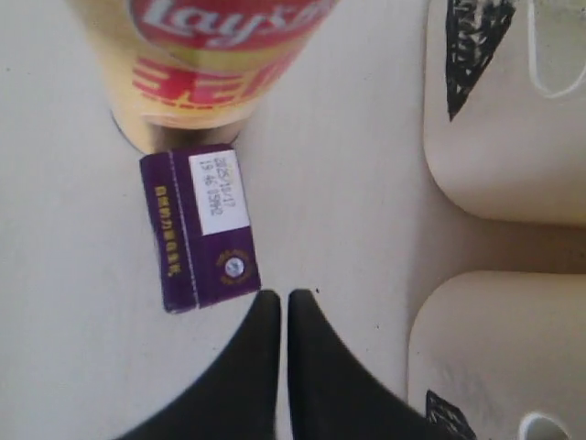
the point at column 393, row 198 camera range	257mm
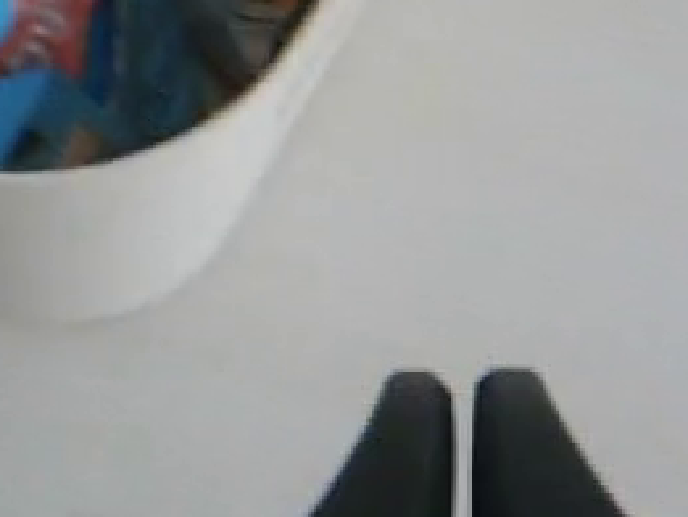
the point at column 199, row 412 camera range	362mm
